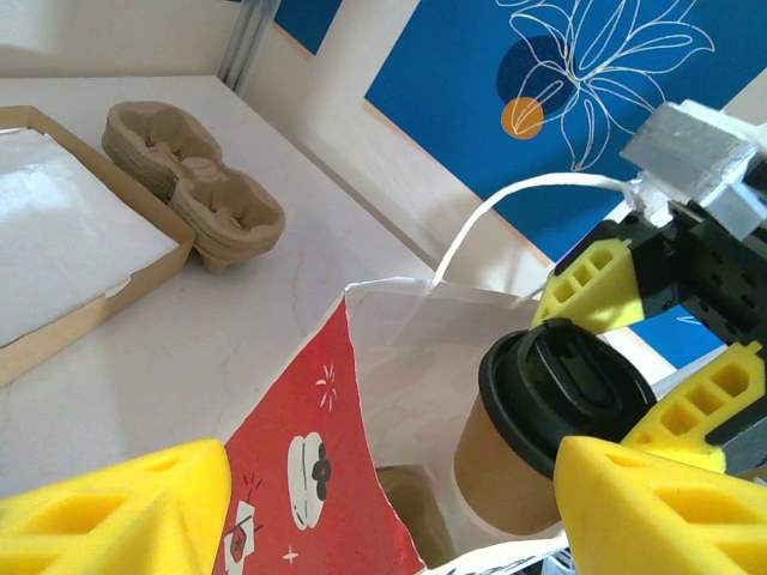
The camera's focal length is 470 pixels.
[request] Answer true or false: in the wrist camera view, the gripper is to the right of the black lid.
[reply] false
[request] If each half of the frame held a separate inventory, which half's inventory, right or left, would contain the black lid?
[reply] right
